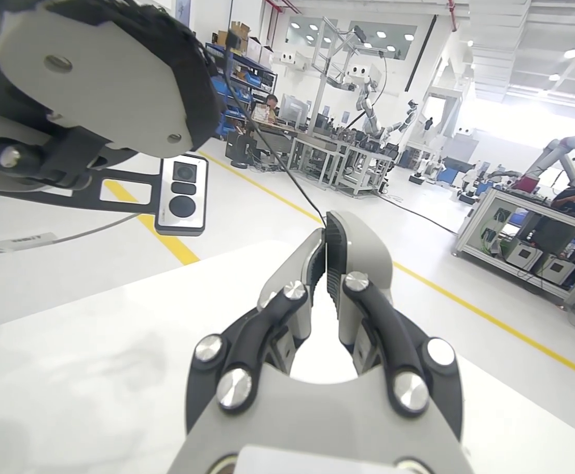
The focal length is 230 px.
nearer of point (338, 206) and point (68, 155): Point (68, 155)
point (561, 64) depth (from camera): 3.7 m
spatial distance point (544, 79) to point (561, 64): 0.5 m
camera-to-point (461, 13) distance: 3.9 m
camera range to point (310, 95): 4.9 m
